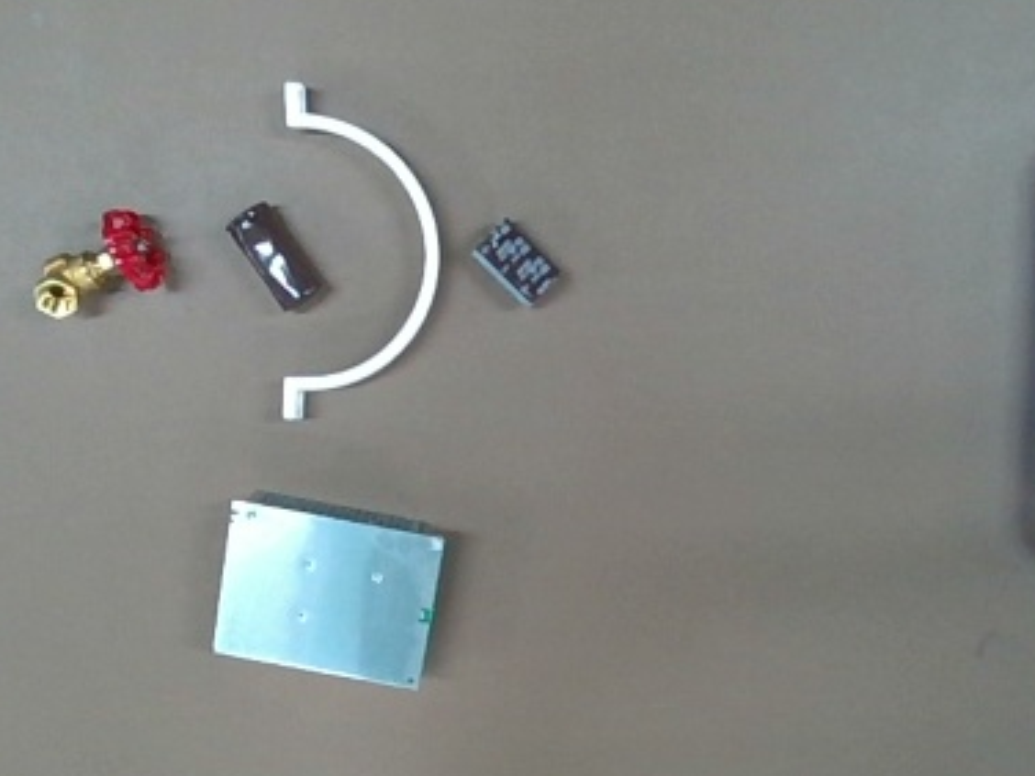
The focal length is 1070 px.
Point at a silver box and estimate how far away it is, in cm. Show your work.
Location: (326, 587)
Edges: (223, 569), (434, 608)
Size in the image = sqrt((434 - 223)**2 + (608 - 569)**2) = 215 px
True size ~ 13.0 cm
Distance from the camera = focal length * true size / size in the image = 1070 * 13.0 / 215 = 64.7 cm
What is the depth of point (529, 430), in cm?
66.2
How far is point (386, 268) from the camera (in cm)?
65.2
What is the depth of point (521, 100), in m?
0.631
